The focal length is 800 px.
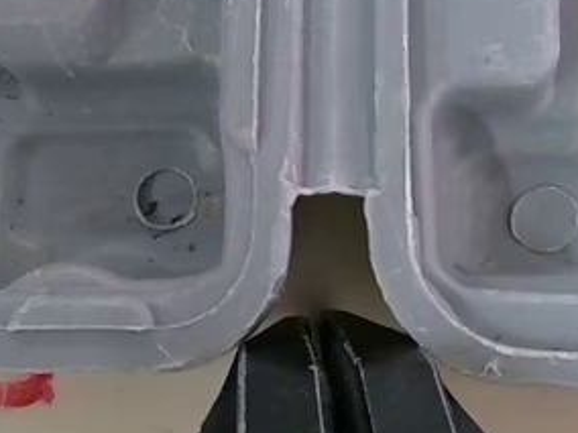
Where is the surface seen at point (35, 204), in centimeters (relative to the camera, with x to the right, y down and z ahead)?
(-3.5, -0.2, 10.7)

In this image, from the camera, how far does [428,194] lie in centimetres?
8.2

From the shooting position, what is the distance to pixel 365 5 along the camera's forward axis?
0.085m

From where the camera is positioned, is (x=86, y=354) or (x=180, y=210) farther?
(x=180, y=210)

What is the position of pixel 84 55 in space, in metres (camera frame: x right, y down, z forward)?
(-0.025, -0.020, 0.099)

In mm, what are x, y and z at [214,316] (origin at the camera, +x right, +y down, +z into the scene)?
(-8, 10, 78)

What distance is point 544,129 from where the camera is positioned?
9.8 cm

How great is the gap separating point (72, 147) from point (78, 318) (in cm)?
3.5

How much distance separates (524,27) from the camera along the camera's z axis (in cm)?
8.7

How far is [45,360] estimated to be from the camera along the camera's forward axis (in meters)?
0.080

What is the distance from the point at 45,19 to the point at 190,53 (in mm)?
18

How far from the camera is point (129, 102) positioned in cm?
10.6

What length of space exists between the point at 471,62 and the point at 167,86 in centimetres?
3.9

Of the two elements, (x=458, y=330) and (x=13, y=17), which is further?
(x=13, y=17)

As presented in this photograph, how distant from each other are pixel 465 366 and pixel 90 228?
0.175ft

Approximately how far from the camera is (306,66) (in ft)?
0.277

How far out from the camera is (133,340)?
0.079 meters

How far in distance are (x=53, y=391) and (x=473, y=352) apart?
0.210ft

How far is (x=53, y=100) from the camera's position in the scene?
107 millimetres
